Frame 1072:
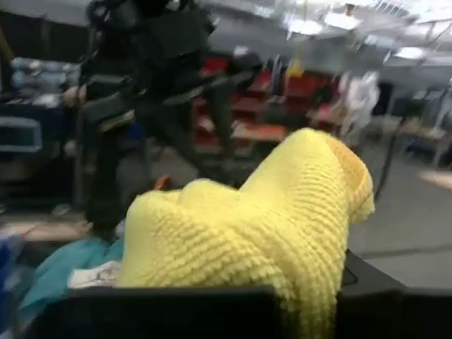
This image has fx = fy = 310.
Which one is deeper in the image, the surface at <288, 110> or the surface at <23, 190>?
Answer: surface at <288, 110>
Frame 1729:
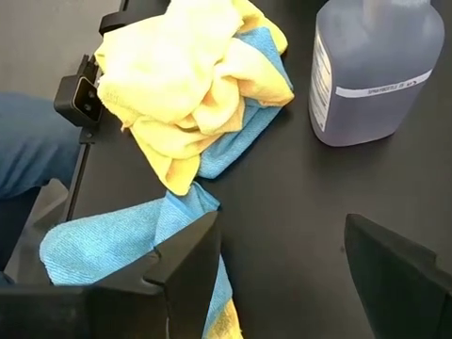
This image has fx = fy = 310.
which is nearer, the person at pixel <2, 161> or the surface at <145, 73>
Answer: surface at <145, 73>
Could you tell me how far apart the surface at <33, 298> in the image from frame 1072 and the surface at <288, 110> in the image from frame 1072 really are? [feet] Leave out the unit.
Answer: 12.6
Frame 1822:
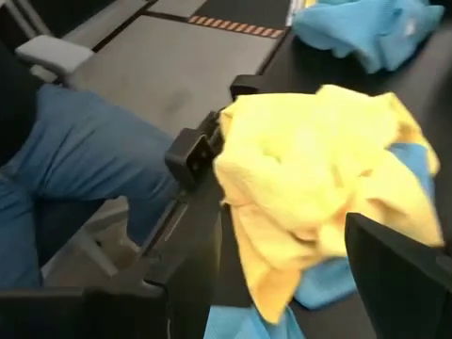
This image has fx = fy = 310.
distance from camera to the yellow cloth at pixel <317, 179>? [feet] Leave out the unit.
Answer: 0.8
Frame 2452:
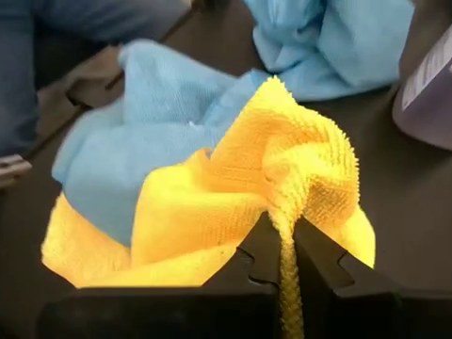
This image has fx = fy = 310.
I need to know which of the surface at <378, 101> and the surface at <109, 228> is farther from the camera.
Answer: surface at <378, 101>
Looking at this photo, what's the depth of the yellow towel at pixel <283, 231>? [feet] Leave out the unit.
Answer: 0.3
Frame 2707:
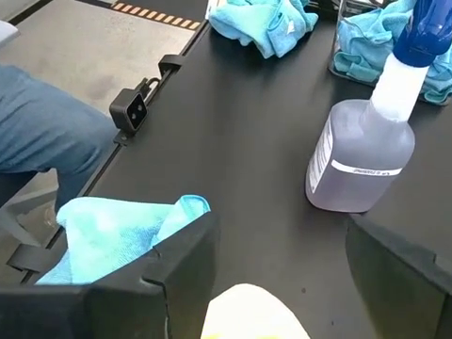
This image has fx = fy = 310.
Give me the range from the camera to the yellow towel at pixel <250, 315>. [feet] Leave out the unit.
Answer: 0.8
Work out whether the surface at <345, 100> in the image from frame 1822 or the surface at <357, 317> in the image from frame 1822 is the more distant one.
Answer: surface at <345, 100> in the image from frame 1822
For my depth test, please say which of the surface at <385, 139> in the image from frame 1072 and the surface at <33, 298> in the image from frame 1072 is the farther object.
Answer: surface at <385, 139> in the image from frame 1072
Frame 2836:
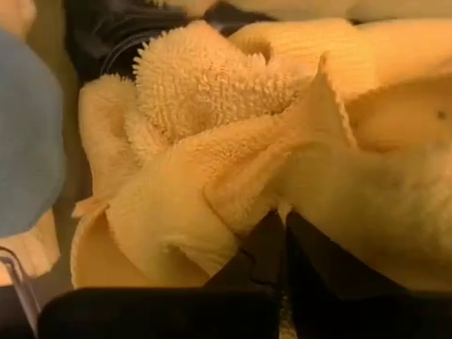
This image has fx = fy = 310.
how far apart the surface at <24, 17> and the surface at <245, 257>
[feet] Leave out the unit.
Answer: 0.4
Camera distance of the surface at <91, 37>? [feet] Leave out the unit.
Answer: 0.4
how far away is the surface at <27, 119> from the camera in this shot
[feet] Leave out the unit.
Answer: 0.4
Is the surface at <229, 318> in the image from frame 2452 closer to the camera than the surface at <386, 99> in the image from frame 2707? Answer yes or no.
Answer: yes
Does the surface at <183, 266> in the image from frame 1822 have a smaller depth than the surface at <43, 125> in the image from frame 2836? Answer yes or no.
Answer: yes
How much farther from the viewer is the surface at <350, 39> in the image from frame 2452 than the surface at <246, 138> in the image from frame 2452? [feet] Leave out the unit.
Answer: 0.5
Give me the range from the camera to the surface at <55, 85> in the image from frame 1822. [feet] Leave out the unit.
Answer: 2.8
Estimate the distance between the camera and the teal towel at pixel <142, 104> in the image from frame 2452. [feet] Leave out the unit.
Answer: 0.9
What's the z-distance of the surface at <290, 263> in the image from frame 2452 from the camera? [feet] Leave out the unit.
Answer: 0.3
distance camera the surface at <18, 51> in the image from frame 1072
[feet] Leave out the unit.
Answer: 13.5
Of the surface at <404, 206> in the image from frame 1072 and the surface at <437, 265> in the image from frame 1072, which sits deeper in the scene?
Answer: surface at <404, 206> in the image from frame 1072
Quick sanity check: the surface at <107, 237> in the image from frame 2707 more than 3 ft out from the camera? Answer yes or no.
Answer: no
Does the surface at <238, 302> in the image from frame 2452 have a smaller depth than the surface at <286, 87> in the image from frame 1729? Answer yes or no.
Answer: yes
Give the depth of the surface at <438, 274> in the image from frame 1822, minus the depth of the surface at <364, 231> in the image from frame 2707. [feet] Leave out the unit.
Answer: -0.1
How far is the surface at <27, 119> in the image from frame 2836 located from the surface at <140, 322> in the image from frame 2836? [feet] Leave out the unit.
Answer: 0.4
